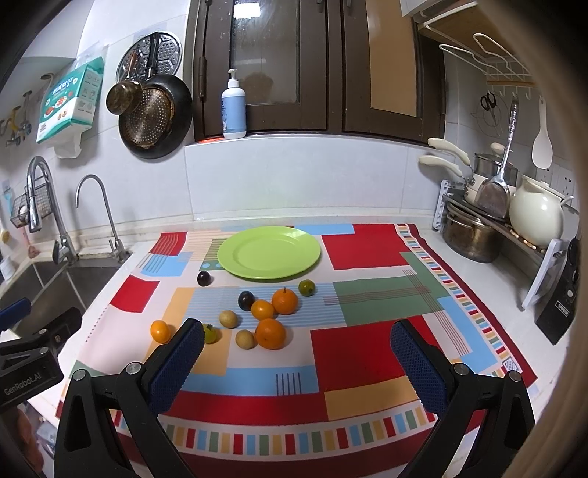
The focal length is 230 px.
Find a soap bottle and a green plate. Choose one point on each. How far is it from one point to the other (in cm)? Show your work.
Soap bottle: at (233, 97), depth: about 42.3 cm
Green plate: at (266, 253), depth: about 48.6 cm
Offset across the image: about 37.3 cm
Depth offset = 48.6 - 42.3 = 6.3 cm
Total distance = sqrt(offset across the image^2 + depth offset^2) = sqrt(37.3^2 + 6.3^2) = 37.8 cm
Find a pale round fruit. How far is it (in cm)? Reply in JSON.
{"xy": [243, 339], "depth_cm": 26.9}
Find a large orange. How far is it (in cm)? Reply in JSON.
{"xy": [270, 332], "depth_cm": 26.4}
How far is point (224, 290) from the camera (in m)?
0.383
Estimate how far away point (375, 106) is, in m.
0.512
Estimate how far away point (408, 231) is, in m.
0.579
